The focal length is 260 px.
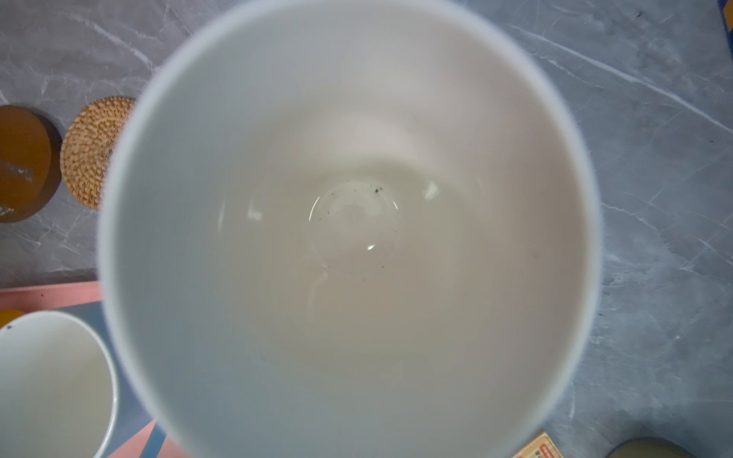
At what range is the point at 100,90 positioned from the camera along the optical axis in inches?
10.44

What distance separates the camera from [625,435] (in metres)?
0.21

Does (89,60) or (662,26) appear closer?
(662,26)

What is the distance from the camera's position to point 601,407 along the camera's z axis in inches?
8.35

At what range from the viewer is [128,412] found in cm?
13.4

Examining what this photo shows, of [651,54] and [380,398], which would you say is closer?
[380,398]

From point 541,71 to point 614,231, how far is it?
0.496 feet

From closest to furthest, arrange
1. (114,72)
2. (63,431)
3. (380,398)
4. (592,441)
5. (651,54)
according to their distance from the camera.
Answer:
(380,398) → (63,431) → (592,441) → (651,54) → (114,72)

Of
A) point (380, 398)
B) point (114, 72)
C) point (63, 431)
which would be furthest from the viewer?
point (114, 72)

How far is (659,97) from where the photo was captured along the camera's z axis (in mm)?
235

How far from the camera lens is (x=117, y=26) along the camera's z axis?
27.2 cm

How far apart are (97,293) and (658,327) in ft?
1.63

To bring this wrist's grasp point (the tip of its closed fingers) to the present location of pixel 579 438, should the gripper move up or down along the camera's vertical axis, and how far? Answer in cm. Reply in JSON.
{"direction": "down", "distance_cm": 11.6}

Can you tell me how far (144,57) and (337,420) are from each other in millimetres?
361

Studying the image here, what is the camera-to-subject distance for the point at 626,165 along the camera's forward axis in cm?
23.0

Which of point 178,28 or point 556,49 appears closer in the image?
point 556,49

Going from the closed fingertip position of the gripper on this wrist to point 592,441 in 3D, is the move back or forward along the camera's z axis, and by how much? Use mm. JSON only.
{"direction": "forward", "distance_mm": 116}

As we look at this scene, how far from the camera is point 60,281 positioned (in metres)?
0.25

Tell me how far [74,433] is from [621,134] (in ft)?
1.50

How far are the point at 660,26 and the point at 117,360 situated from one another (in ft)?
1.59

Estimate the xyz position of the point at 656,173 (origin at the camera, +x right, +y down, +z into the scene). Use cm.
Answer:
(26.5, -4.0, 22.8)

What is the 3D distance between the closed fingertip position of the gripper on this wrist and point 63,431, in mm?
191

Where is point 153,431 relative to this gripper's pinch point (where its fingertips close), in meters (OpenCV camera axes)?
(-0.147, 0.092, 0.091)

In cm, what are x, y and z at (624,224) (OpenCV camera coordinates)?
(23.4, 0.3, 22.5)

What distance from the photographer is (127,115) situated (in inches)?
10.04

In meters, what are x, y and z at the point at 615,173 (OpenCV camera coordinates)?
(0.231, -0.041, 0.230)

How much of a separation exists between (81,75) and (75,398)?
0.29 meters
